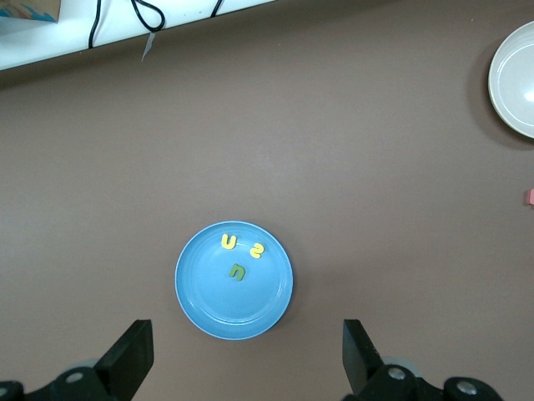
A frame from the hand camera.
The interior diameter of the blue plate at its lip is 187 mm.
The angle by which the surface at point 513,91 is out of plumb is 89°.
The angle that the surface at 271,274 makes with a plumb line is 85°.
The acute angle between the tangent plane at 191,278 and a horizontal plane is 18°.
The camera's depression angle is 86°.
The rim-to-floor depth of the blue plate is 15 mm.
